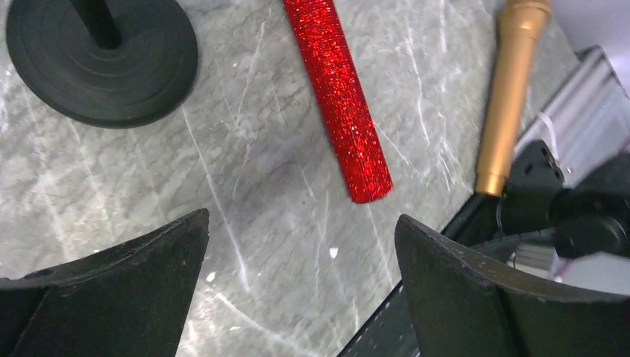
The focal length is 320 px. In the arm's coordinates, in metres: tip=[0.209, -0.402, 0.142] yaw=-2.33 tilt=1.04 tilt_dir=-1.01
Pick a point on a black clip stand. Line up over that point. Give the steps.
Black clip stand: at (103, 53)
Going straight down, the gripper lands at: (248, 215)
Gap right in the image ≈ -0.105 m
Gap up in the image ≈ 0.107 m
Image right, in the arm's axes = (cos(yaw), sin(yaw)) = (cos(-2.33), sin(-2.33)) = (-0.688, -0.725)
Image up, in the arm's axes = (-sin(yaw), cos(yaw)) = (0.725, -0.688)
Move = gap right · image right + gap up · image up = -0.105 · (-0.688, -0.725) + 0.107 · (0.725, -0.688) = (0.150, 0.003) m
Goal = tip + move = (0.209, -0.402) + (0.150, 0.003) = (0.359, -0.399) m
Distance to move = √(0.150² + 0.003²) = 0.150 m
Lined up before moving (within 0.02 m)? 0.150 ≥ 0.02, so no
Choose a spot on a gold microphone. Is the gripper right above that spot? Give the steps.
Gold microphone: at (526, 15)
Going straight down, the gripper lands at: (248, 215)
Gap right in the image ≈ 0.279 m
Gap up in the image ≈ 0.213 m
Image right, in the arm's axes = (cos(yaw), sin(yaw)) = (cos(-2.33), sin(-2.33)) = (-0.688, -0.725)
Image up, in the arm's axes = (-sin(yaw), cos(yaw)) = (0.725, -0.688)
Move = gap right · image right + gap up · image up = 0.279 · (-0.688, -0.725) + 0.213 · (0.725, -0.688) = (-0.038, -0.349) m
Goal = tip + move = (0.209, -0.402) + (-0.038, -0.349) = (0.171, -0.751) m
Distance to move = √((-0.038)² + (-0.349)²) = 0.351 m
Lined up (within 0.02 m)? 0.351 ≥ 0.02, so no
